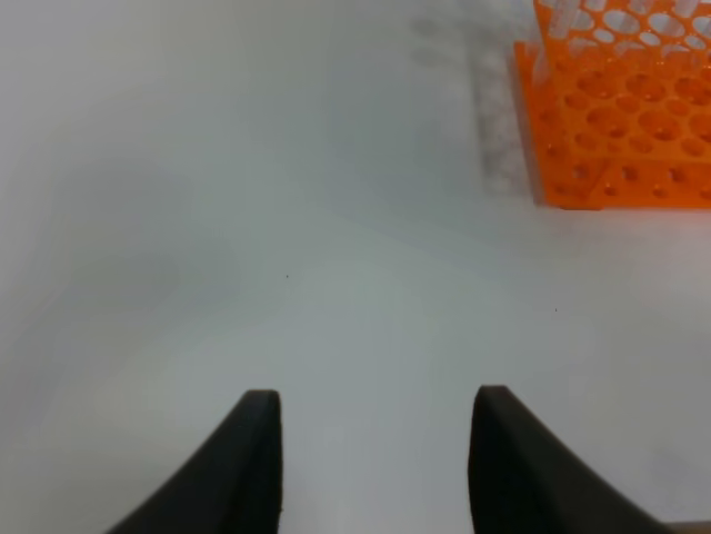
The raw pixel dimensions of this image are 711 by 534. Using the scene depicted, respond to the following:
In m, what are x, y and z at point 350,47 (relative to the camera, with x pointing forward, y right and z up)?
(0.571, -0.009, 0.188)

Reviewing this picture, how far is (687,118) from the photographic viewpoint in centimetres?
48.7

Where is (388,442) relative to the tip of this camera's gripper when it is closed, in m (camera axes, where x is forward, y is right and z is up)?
(0.264, 0.012, -0.068)

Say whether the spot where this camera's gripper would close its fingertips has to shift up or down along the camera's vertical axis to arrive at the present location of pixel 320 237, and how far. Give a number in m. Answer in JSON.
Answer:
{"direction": "up", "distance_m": 0.052}

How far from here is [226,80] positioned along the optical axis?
53.2 centimetres

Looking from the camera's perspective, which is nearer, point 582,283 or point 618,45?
point 582,283

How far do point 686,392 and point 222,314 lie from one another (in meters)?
0.295

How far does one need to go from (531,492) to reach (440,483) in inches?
11.99

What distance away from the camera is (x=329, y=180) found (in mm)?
489

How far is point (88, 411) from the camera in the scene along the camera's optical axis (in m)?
0.377

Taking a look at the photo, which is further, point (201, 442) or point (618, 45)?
point (618, 45)

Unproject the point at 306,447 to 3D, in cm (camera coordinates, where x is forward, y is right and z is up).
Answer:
(38.0, -3.1, -10.0)

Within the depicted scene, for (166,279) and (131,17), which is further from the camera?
(131,17)

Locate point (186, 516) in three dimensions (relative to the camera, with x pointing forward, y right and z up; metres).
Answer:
(0.081, -0.021, -0.029)

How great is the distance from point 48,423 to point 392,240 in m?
0.238

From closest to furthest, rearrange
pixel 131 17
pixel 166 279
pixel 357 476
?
pixel 357 476
pixel 166 279
pixel 131 17

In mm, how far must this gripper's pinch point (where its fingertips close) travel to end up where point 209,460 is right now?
38

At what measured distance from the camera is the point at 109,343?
0.401 m

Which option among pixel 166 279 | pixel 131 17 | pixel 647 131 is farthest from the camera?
pixel 131 17

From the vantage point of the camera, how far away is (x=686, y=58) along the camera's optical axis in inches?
20.89

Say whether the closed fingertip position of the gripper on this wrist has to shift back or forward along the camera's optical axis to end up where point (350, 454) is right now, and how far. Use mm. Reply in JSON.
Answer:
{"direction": "forward", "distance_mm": 258}

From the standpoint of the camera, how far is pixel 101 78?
0.518 meters

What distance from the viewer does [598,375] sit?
429mm

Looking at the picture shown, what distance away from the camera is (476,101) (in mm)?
553

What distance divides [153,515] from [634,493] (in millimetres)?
370

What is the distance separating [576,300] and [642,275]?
0.058 metres
